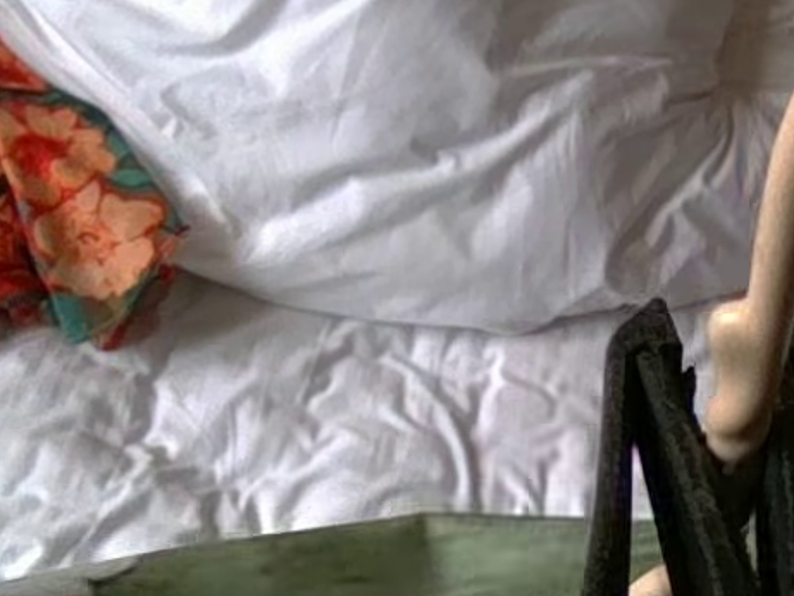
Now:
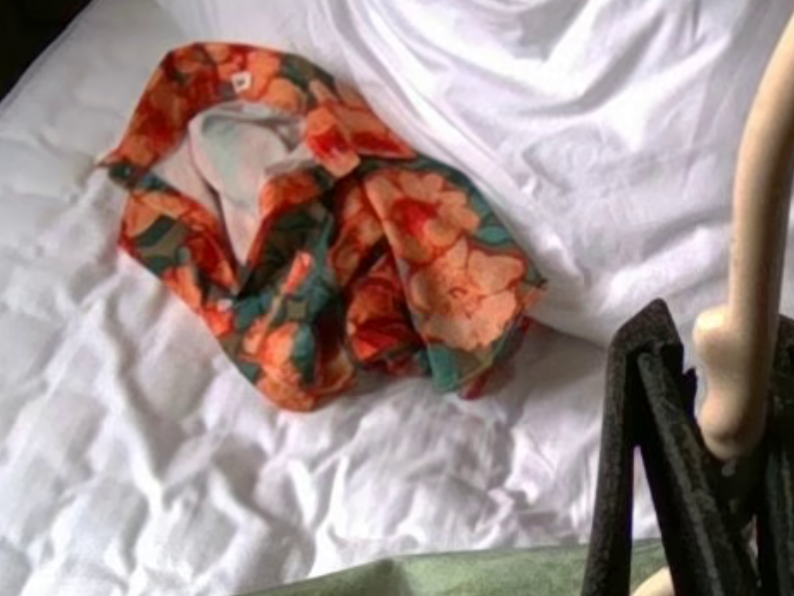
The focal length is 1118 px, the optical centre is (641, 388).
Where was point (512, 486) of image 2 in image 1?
[151, 442]
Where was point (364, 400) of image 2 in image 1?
out of view
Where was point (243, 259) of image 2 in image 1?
out of view
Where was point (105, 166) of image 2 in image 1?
out of view
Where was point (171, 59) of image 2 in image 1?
out of view
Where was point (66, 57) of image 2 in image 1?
out of view
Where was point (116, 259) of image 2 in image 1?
out of view
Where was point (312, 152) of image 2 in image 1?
out of view
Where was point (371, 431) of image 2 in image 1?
out of view
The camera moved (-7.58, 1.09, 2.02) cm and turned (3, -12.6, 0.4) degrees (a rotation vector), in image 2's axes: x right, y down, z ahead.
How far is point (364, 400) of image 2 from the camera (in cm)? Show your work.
Same point in image 1: out of view, so can't triangulate
Estimated depth ≈ 90.5 cm
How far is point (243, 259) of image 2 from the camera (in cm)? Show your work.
Same point in image 1: out of view, so can't triangulate
Estimated depth ≈ 93.3 cm
